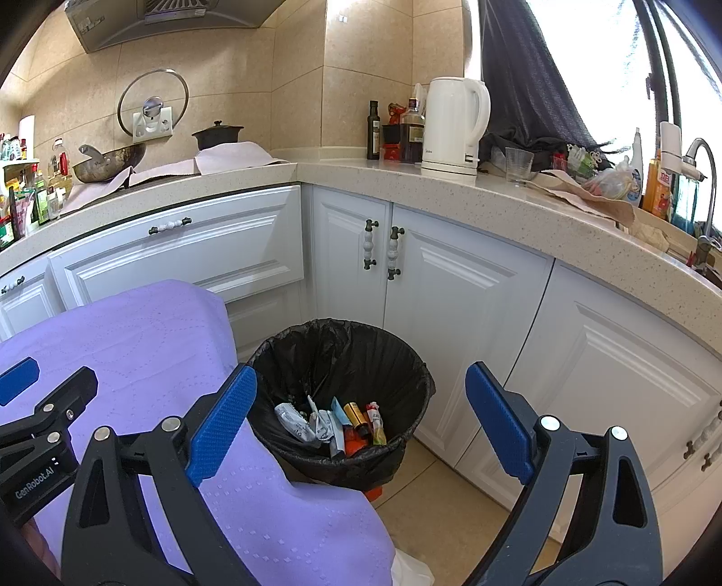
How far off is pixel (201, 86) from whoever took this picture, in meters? Roughly 0.828 meters
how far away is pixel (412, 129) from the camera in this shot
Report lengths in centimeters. Roughly 77.7 centimeters
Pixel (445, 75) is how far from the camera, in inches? Roughly 32.5 inches
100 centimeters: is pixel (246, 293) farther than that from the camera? No
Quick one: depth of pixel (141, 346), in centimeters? Roughly 28.8 centimeters
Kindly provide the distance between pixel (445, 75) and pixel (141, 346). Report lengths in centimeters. Roughly 125.6 centimeters
